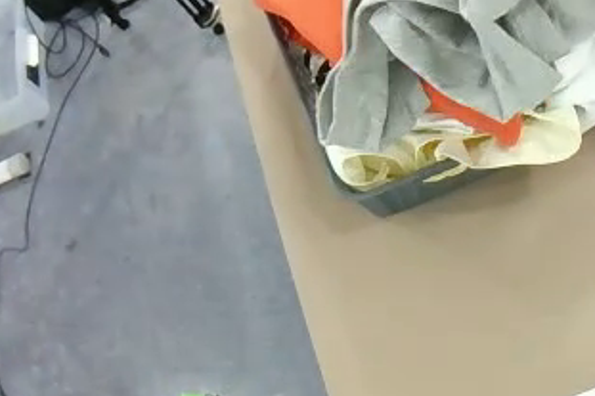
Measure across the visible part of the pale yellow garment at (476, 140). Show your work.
Real size ≈ 19.7 cm
Opposite edges: (331, 161), (579, 126)
Size in the image = sqrt((579 - 331)^2 + (161 - 126)^2) = 250 px
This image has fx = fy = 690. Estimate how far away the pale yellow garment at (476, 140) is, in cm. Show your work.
Distance from the camera = focal length * real size / size in the image = 690 * 19.7 / 250 = 54.4 cm
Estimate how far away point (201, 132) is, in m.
1.696
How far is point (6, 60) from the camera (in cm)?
180.2
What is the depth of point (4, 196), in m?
1.748
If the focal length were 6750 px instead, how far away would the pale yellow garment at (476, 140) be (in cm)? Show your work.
Distance from the camera = focal length * real size / size in the image = 6750 * 19.7 / 250 = 531.9 cm
